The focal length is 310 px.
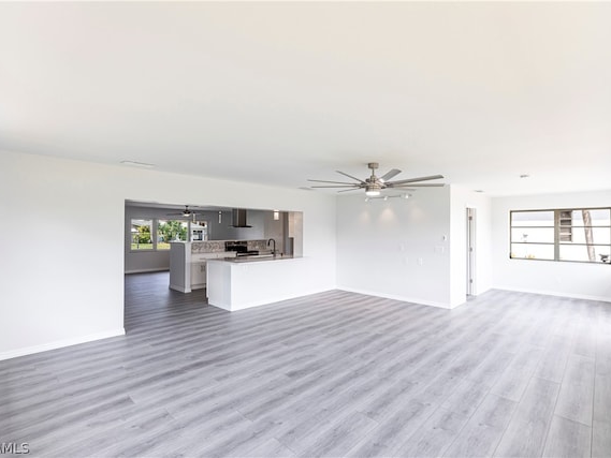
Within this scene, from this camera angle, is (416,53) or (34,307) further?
(34,307)

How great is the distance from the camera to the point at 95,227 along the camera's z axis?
4243 millimetres

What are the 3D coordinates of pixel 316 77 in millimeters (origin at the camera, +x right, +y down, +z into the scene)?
(64, -919, 1902)

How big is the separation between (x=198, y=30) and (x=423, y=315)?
550 cm

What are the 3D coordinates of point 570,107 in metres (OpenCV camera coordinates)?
(1.95, -0.89, 2.36)

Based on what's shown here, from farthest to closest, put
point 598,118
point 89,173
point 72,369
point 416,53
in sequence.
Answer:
point 89,173 > point 72,369 > point 598,118 > point 416,53

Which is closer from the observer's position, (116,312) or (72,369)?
(72,369)

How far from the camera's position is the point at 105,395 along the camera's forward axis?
112 inches

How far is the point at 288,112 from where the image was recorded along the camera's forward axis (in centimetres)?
245

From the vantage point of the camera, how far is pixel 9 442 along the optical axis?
2.20m

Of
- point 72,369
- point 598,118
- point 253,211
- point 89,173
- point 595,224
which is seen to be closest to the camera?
point 598,118

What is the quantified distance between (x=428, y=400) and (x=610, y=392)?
183 cm

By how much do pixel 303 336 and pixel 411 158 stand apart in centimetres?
284

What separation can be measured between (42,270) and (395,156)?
4.64 meters

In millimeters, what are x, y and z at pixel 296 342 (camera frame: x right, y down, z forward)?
(-120, 1543, 4236)

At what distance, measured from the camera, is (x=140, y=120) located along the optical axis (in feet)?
8.64

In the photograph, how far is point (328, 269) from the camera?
787cm

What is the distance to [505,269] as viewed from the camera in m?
8.18

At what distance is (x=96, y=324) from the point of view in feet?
14.0

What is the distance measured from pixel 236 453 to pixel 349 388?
1.27m

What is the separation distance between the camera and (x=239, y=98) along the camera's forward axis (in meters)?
2.18

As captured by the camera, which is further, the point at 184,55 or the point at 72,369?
the point at 72,369

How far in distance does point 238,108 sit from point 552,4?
1.85 m
